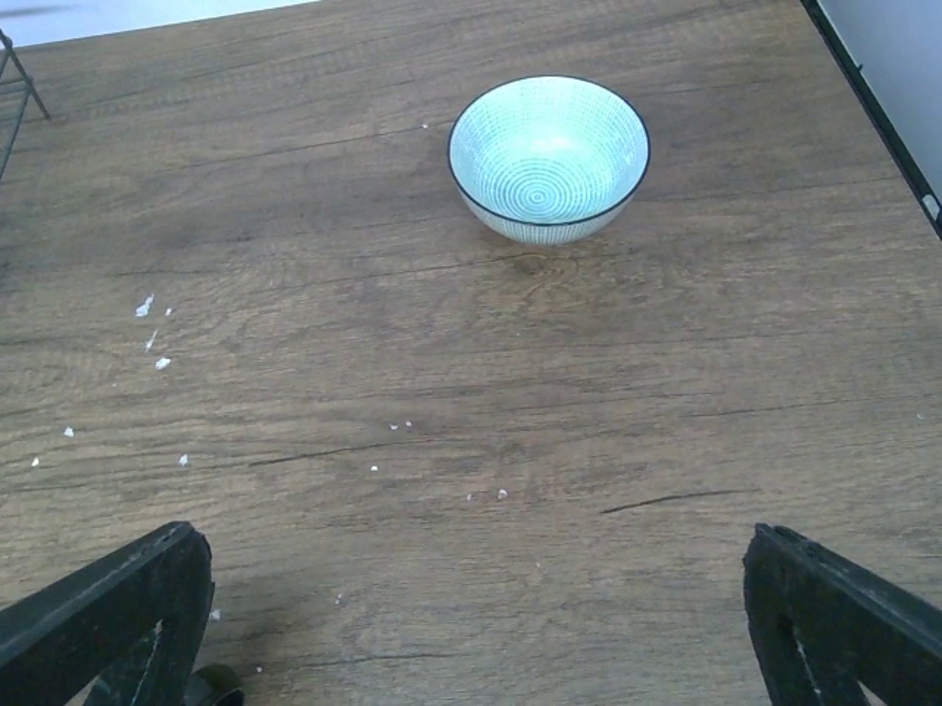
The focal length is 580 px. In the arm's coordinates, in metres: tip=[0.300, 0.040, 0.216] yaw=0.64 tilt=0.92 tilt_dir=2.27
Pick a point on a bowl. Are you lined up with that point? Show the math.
Bowl: pixel (548, 155)
Going straight down, the gripper lands at: (508, 617)
Error right in the picture ≈ 0.033 m
Error up in the picture ≈ 0.267 m
Picture right, in the arm's axes = (cos(yaw), sin(yaw)) = (cos(0.64), sin(0.64)) = (0.802, 0.597)
Picture up, in the arm's axes = (-sin(yaw), cos(yaw)) = (-0.597, 0.802)
Move = error right × picture right + error up × picture up = 0.033 × (0.802, 0.597) + 0.267 × (-0.597, 0.802) = (-0.133, 0.234) m
Goal = tip + move = (0.300, 0.040) + (-0.133, 0.234) = (0.167, 0.274) m
Distance to move = √((-0.133)² + 0.234²) = 0.269 m
Lined up (within 0.02 m)? 0.269 ≥ 0.02, so no
